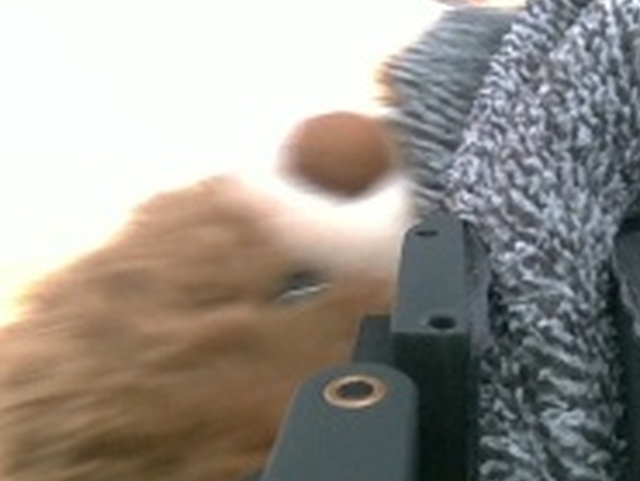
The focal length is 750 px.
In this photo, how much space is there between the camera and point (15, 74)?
36.2 centimetres

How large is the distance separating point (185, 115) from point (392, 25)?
0.429 feet

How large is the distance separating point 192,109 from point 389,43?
4.41 inches

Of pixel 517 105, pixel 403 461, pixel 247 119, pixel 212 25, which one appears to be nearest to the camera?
pixel 403 461

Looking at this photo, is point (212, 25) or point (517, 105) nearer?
point (517, 105)

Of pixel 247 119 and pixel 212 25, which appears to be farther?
pixel 212 25

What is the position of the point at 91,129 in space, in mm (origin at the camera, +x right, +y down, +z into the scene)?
(-89, -44, 335)

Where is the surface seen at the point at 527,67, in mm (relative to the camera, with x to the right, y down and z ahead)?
(29, -24, 102)

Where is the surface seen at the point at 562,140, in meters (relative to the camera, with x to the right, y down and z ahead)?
(0.031, -0.013, 0.094)

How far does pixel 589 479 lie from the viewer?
81 millimetres

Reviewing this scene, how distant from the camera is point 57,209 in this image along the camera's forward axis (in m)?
0.300

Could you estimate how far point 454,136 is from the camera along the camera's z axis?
110 mm

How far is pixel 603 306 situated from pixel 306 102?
278 millimetres

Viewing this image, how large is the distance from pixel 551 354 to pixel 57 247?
0.231 meters

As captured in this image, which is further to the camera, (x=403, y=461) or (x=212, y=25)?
(x=212, y=25)

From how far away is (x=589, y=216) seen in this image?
9.2cm

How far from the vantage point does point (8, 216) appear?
29.7cm

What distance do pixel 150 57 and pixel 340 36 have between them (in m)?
0.093

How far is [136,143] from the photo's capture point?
33.0 cm

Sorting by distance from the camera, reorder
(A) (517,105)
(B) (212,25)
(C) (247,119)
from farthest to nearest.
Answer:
(B) (212,25) → (C) (247,119) → (A) (517,105)

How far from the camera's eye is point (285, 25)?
405 mm

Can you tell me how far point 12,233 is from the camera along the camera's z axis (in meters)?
0.291
